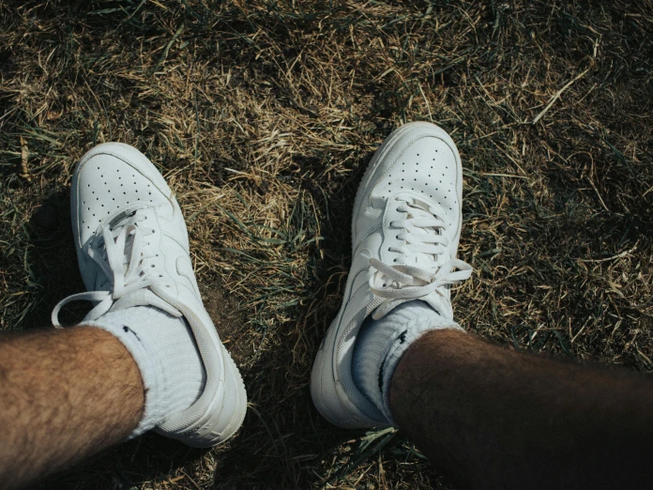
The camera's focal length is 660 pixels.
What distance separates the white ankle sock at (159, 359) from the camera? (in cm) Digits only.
52.0
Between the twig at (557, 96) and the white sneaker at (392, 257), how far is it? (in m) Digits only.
0.246
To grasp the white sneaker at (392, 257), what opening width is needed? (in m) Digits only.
0.109
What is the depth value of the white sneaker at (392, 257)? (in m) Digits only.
0.627
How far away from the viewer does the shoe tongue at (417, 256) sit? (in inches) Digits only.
24.8
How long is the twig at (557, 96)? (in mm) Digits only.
78
